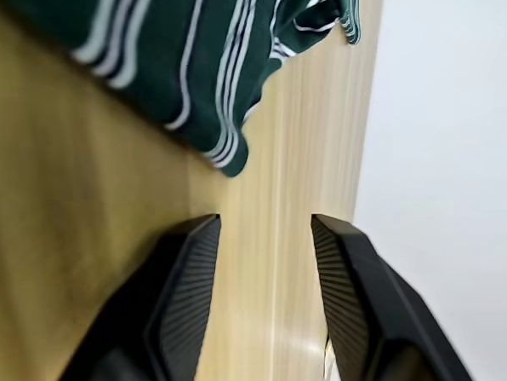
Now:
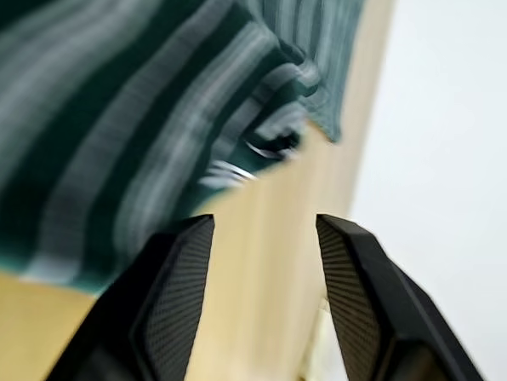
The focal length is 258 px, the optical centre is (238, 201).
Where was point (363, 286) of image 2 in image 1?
on the gripper
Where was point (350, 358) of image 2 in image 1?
on the gripper
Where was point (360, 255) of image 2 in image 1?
on the gripper
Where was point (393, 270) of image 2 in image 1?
on the gripper
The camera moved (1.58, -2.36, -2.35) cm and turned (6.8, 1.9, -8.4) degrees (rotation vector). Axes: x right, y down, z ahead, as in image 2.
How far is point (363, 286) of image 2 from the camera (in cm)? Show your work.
Same point in image 1: it moves with the camera, so can't triangulate
Depth by eye ≈ 6.1 cm
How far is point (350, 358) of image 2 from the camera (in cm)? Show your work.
Same point in image 1: it moves with the camera, so can't triangulate
Depth by eye ≈ 6.8 cm
